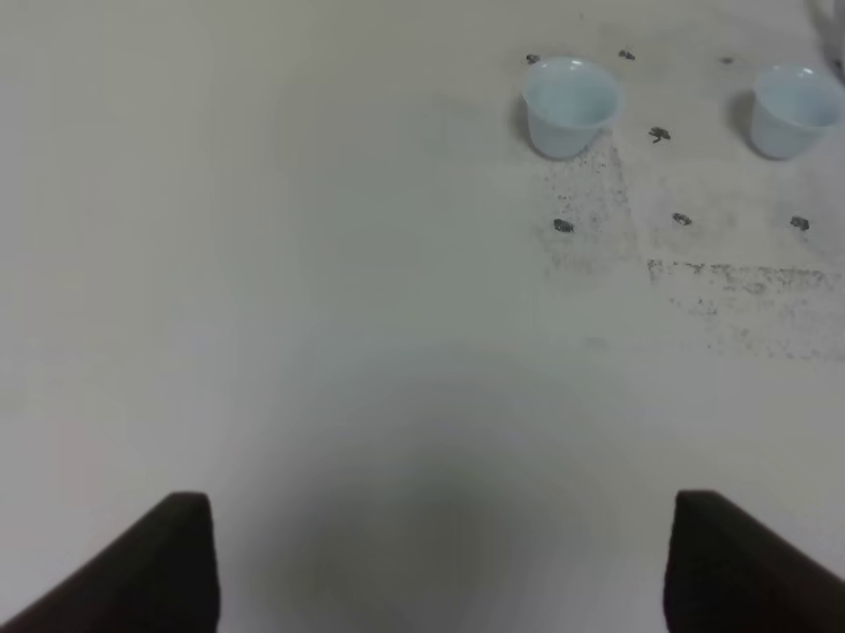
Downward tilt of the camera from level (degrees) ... 54
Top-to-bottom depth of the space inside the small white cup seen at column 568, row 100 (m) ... 0.025
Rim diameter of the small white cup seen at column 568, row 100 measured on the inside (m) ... 0.052
